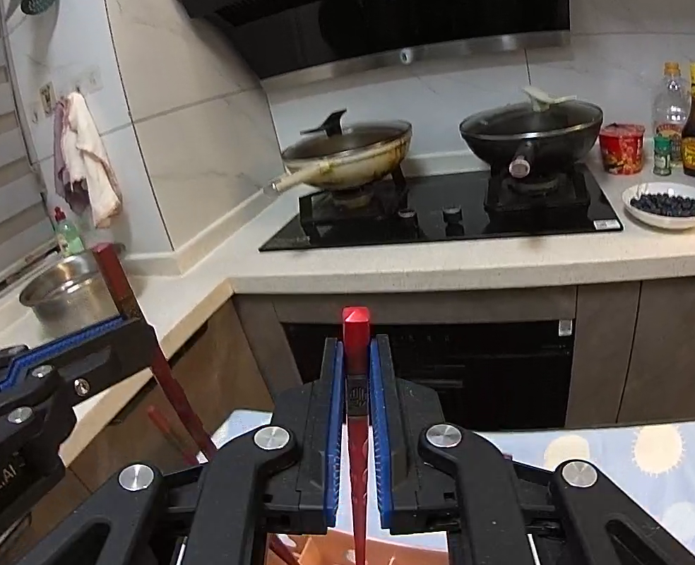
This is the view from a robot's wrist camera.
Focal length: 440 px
> What's the distance from my viewpoint to point <131, 275>?
101.7 cm
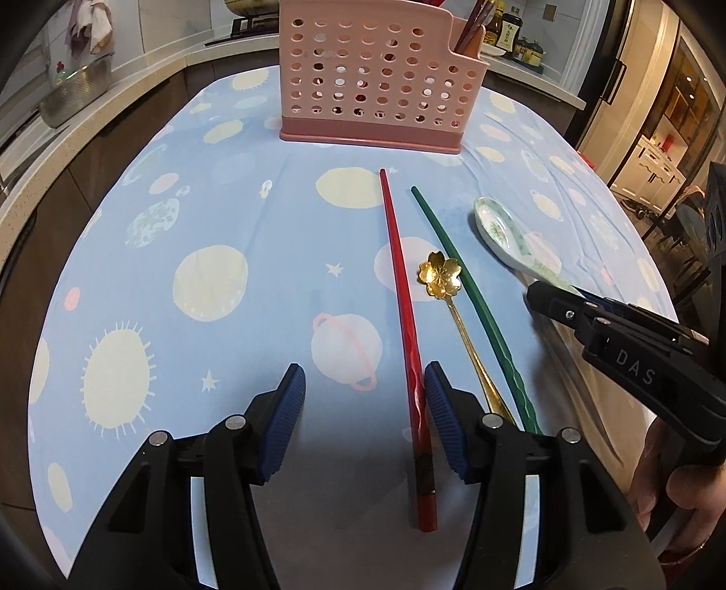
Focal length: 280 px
> What's the distance from my viewpoint to point <215, 399>?
11.3 cm
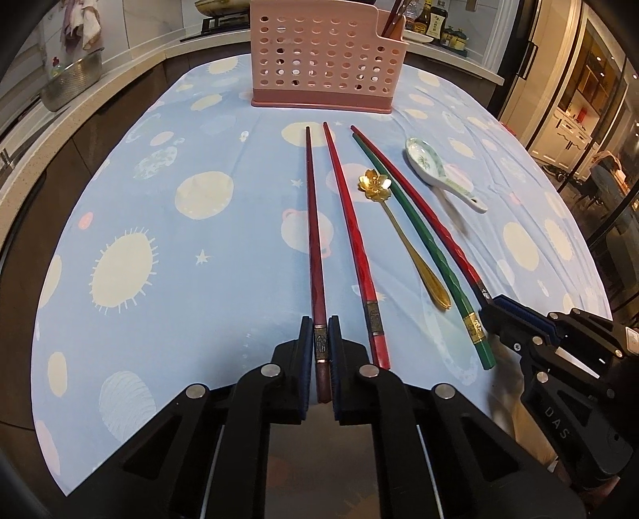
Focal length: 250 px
> What's the distance from my viewpoint to point <432, 230>?
17.3 cm
